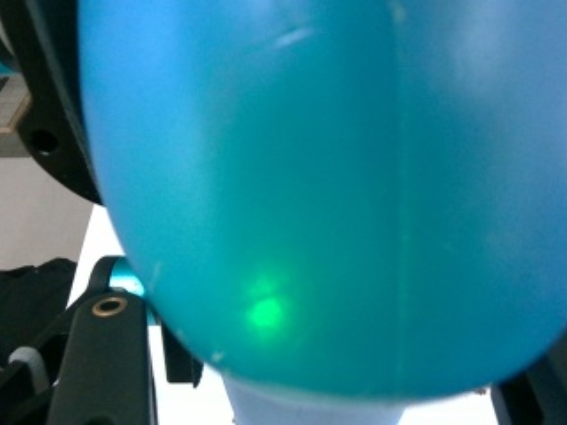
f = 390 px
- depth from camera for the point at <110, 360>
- 2.5 in, roughly.
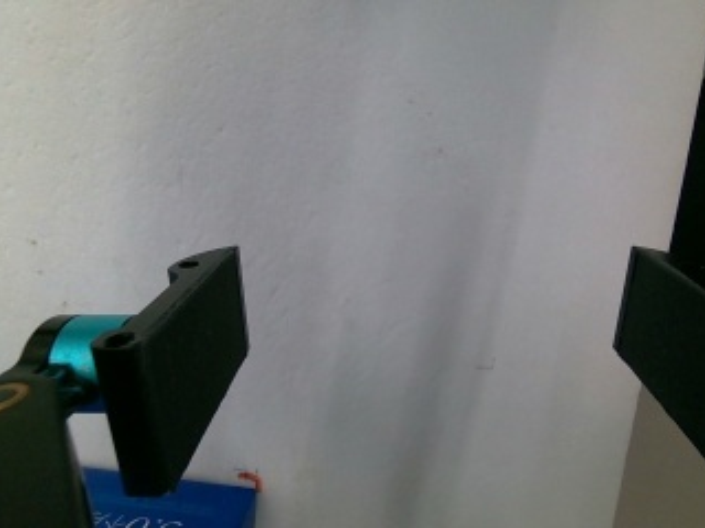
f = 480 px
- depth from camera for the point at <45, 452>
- 2.2 in, roughly.
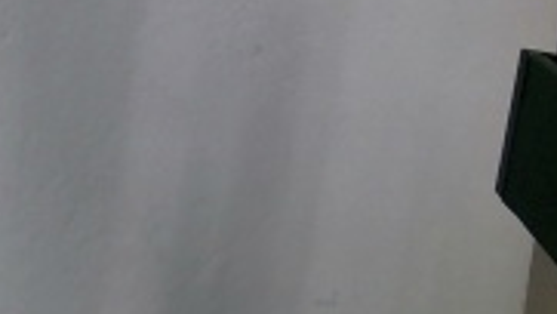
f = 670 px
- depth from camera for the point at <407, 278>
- 8.7 in, roughly.
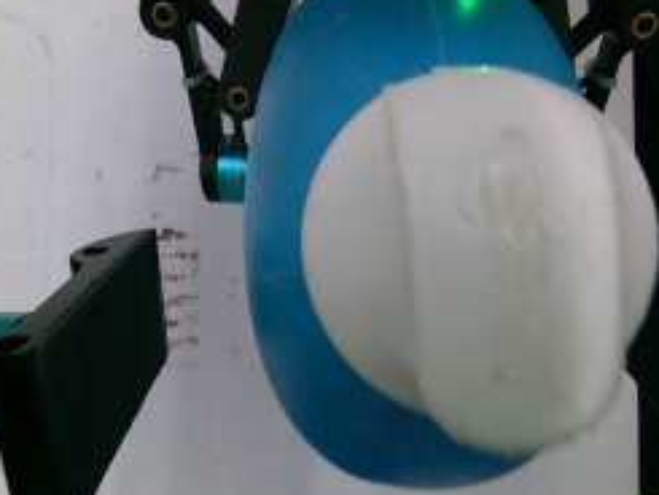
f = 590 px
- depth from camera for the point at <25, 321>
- 2.9 in, roughly.
